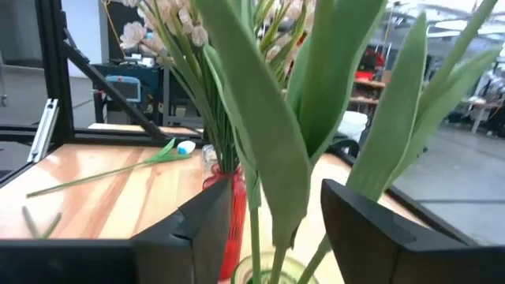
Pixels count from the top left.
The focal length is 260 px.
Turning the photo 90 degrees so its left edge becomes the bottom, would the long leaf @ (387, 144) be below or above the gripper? above
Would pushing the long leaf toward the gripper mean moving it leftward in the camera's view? yes
